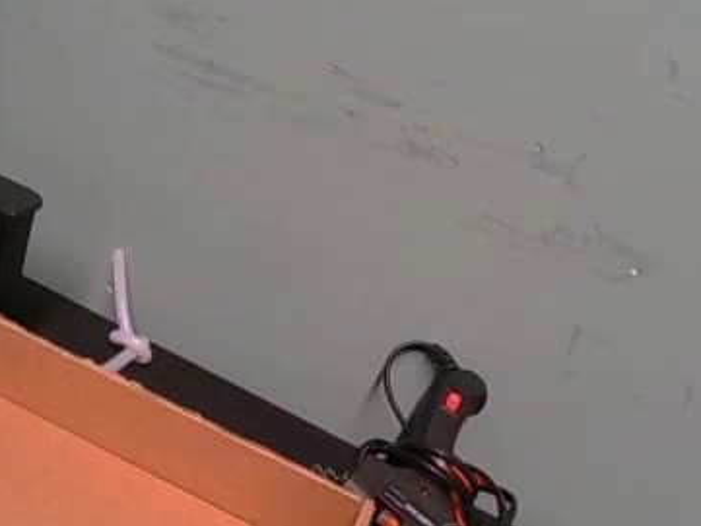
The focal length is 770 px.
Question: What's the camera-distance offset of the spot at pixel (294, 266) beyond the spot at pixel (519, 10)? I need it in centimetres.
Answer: I'd say 6.3 cm.

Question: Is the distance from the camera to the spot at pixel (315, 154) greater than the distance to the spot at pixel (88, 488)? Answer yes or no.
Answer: Yes

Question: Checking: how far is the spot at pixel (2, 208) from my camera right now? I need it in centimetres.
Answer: Roughly 33.7 cm.

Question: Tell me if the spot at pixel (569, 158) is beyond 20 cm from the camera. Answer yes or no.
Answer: Yes

